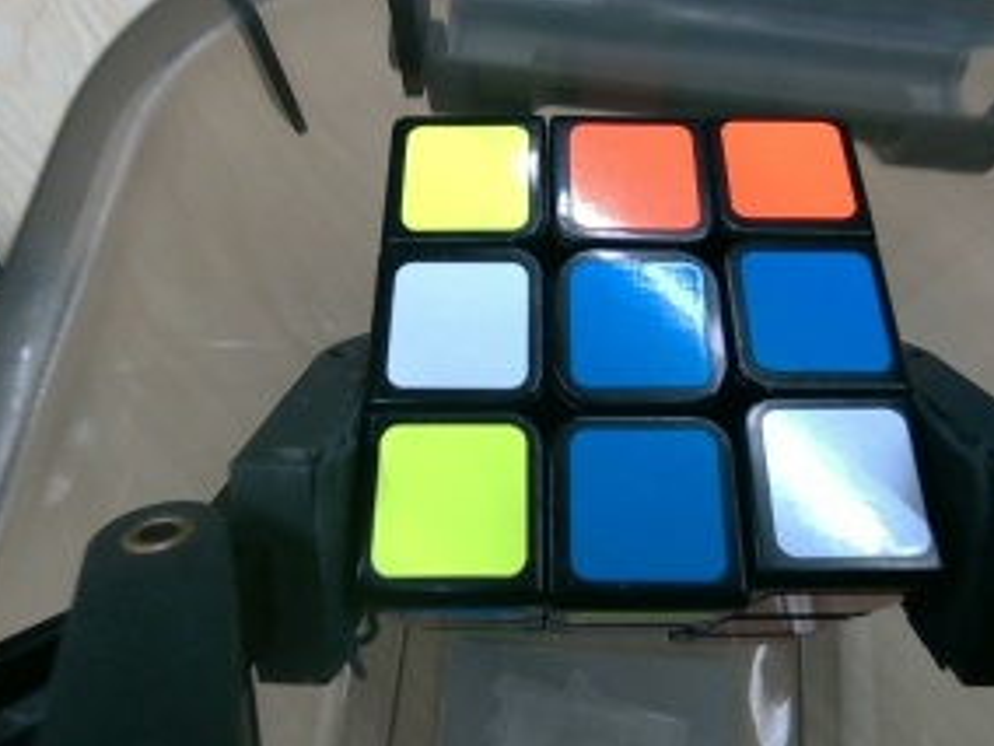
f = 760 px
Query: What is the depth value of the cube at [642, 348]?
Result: 82 mm
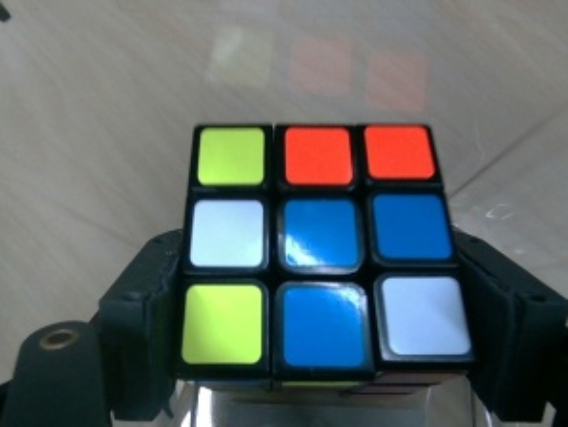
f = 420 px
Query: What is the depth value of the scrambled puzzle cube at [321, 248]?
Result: 82 mm
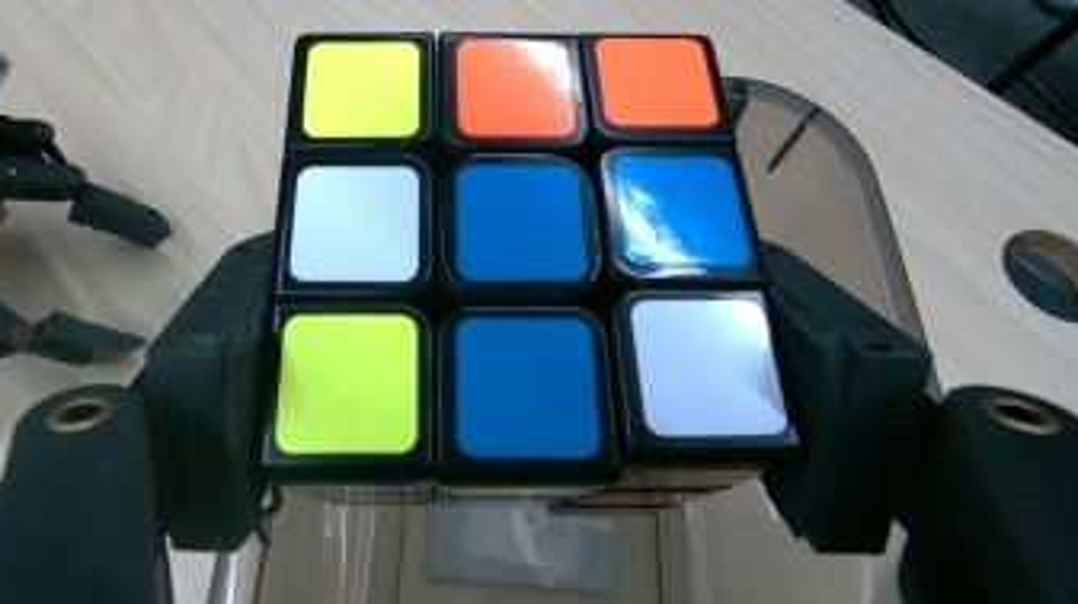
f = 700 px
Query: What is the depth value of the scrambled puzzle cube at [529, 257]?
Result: 81 mm
